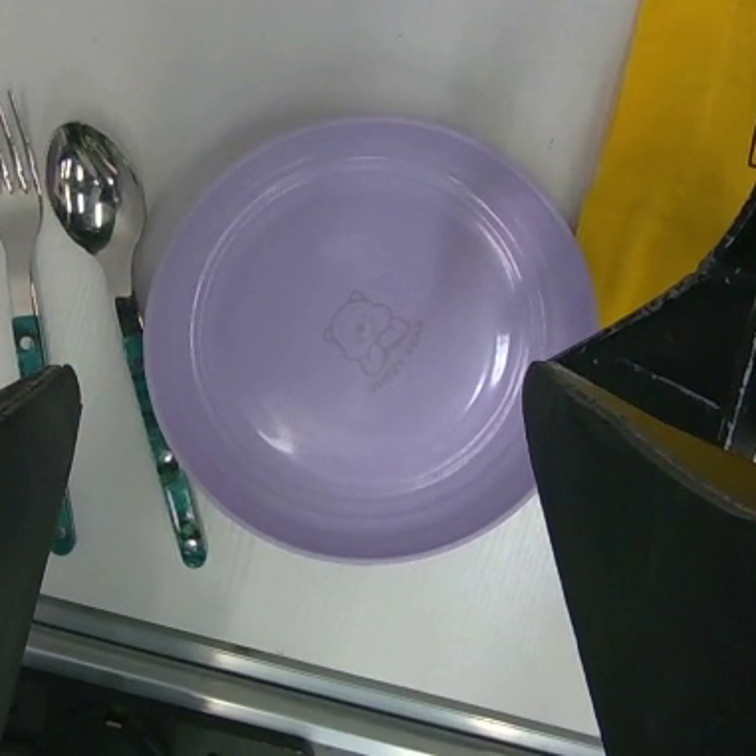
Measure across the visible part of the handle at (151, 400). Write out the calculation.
Physical size ≈ 13.3 cm
Edges: (123, 299), (198, 566)
Apparent size = √((198 - 123)² + (566 - 299)²) = 277 px
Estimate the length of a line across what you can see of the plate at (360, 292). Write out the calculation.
Physical size ≈ 20.3 cm
Edges: (281, 544), (442, 128)
Apparent size = √((442 - 281)² + (544 - 128)²) = 446 px
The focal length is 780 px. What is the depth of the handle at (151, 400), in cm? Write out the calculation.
Depth = focal length × physical size / apparent size = 780 × 13.3 / 277 = 37.5 cm
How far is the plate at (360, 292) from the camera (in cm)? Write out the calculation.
Depth = focal length × physical size / apparent size = 780 × 20.3 / 446 = 35.5 cm
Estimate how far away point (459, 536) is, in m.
0.354
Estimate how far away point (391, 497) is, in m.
0.371
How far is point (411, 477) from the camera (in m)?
0.371
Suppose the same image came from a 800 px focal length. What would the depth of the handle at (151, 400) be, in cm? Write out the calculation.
Depth = focal length × physical size / apparent size = 800 × 13.3 / 277 = 38.4 cm
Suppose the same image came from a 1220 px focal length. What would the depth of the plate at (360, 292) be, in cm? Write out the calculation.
Depth = focal length × physical size / apparent size = 1220 × 20.3 / 446 = 55.5 cm
